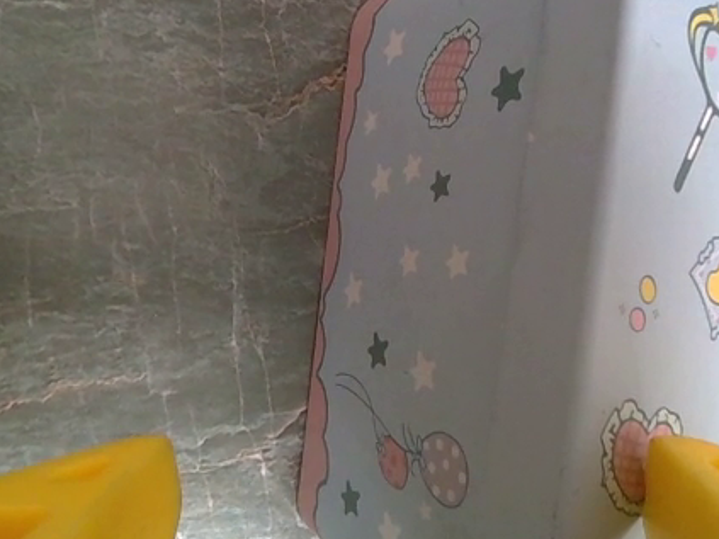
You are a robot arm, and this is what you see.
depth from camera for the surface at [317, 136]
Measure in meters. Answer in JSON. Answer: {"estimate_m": 0.14}
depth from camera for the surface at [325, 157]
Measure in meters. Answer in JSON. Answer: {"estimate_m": 0.14}
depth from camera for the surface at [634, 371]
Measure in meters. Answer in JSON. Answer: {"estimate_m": 0.09}
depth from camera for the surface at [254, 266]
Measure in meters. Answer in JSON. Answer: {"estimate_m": 0.14}
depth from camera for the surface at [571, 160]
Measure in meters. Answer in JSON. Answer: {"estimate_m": 0.08}
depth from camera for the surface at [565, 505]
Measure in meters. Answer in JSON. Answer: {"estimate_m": 0.08}
